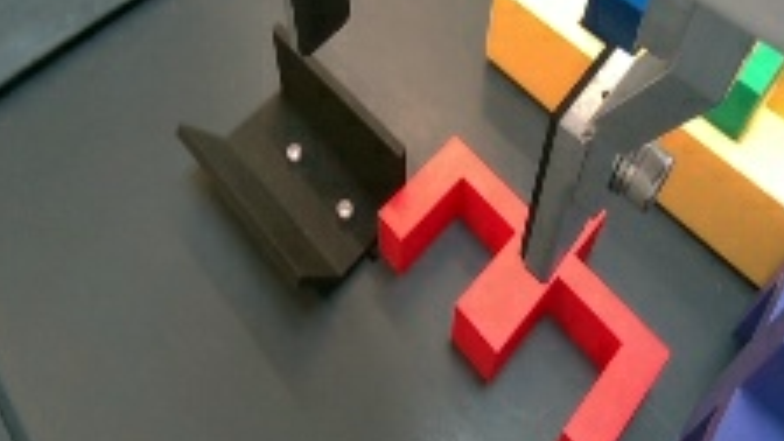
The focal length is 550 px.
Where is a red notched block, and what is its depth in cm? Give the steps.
Location: (516, 285)
Edges: (463, 356), (590, 251)
Apparent size = √((590 - 463)² + (356 - 251)²) = 165 px
True size ≈ 9.7 cm
Depth = focal length · true size / apparent size = 550 · 9.7 / 165 = 32.3 cm
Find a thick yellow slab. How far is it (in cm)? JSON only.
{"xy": [547, 33], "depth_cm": 36.2}
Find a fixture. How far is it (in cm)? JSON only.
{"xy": [299, 187], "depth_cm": 36.1}
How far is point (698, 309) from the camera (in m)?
0.33
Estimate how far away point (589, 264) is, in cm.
34.4
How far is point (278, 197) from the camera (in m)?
0.36
